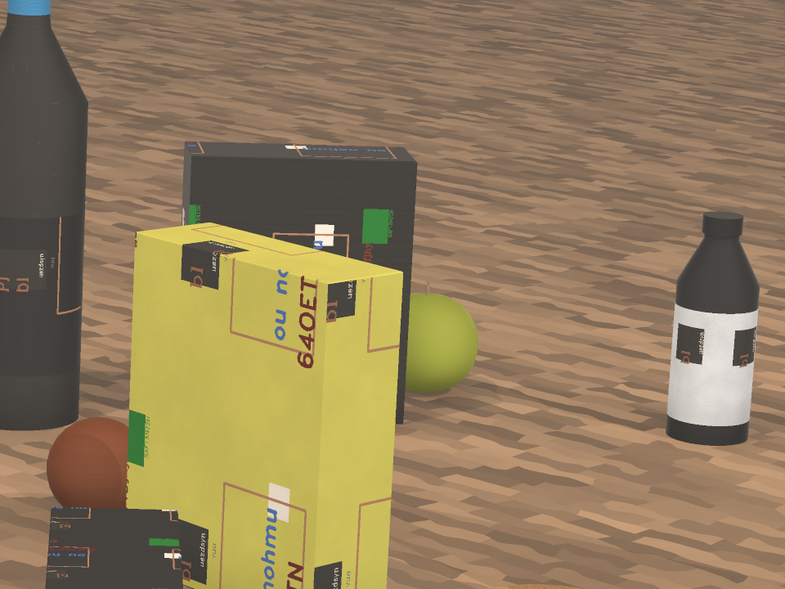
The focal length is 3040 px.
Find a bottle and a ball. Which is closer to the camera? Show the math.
Bottle: pixel (714, 339), depth ≈ 222.0 cm
Ball: pixel (90, 465), depth ≈ 193.3 cm
Depths: 193.3 < 222.0
Closer: ball
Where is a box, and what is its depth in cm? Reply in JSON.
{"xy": [264, 406], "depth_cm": 177.3}
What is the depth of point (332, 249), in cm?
221.3
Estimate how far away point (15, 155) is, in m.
2.13
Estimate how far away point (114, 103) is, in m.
3.68
